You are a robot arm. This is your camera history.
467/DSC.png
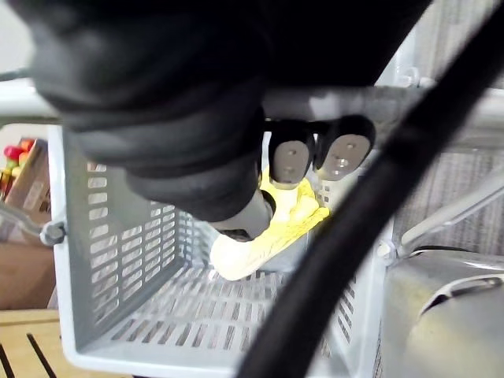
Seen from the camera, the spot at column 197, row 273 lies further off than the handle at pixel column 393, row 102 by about 30.9 centimetres.
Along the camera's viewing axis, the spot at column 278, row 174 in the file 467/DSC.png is 10.3 centimetres out.
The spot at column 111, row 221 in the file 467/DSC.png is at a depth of 25.5 centimetres.
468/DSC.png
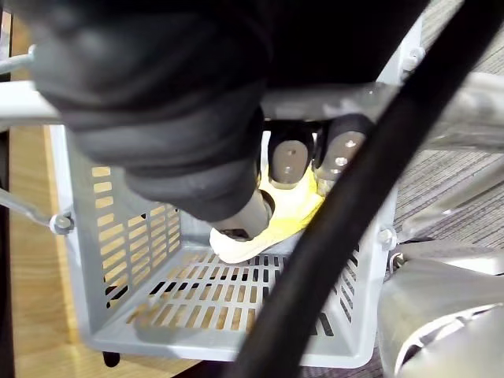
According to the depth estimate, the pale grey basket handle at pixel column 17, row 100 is 8.7 centimetres from the camera.
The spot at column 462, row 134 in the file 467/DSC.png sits 8.5 centimetres from the camera.
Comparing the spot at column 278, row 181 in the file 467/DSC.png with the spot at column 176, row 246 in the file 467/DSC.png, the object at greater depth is the spot at column 176, row 246 in the file 467/DSC.png.
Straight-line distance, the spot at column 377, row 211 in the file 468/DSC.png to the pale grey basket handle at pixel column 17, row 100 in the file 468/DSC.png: 12.7 centimetres.
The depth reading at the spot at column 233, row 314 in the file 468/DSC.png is 28.5 centimetres.
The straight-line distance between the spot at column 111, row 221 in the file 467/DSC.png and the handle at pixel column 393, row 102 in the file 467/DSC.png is 26.9 centimetres.
